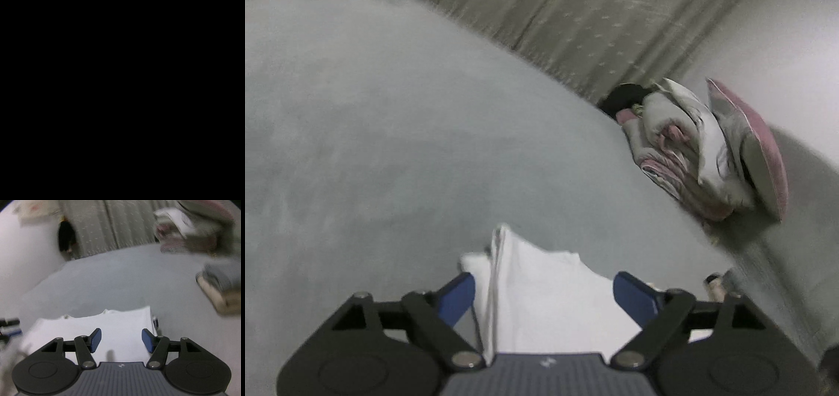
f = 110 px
The depth at pixel (x=197, y=343) is 6 inches.
The camera sees pixel (x=112, y=222) at a depth of 78 inches.
A string stretched from pixel (x=197, y=343) to pixel (x=60, y=283) would measure 31 inches.
A string stretched from pixel (x=112, y=222) to pixel (x=50, y=347) would measure 105 inches.
The Euclidean distance from pixel (x=215, y=302) to pixel (x=204, y=279) measures 4 inches.
The depth at pixel (x=60, y=283) is 26 inches.
